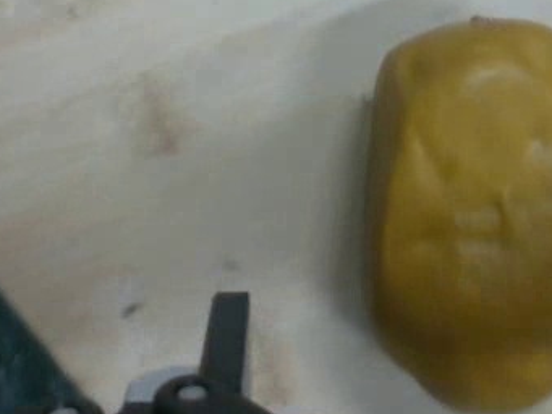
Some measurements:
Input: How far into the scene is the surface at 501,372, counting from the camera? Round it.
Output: 22 cm.
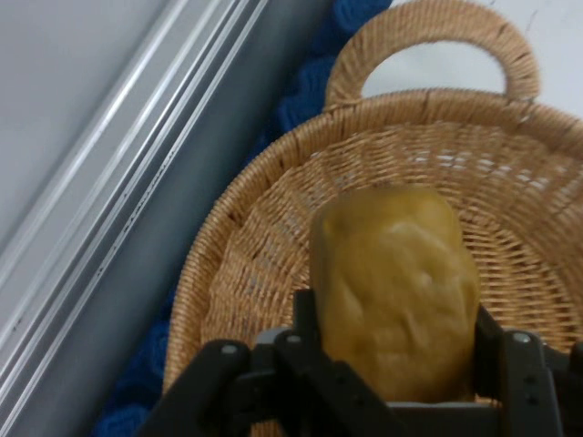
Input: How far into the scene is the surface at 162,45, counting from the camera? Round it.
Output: 46 cm.
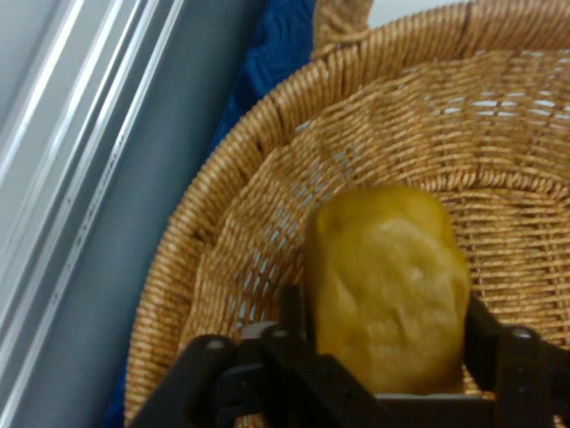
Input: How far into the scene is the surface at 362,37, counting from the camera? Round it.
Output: 20 cm.
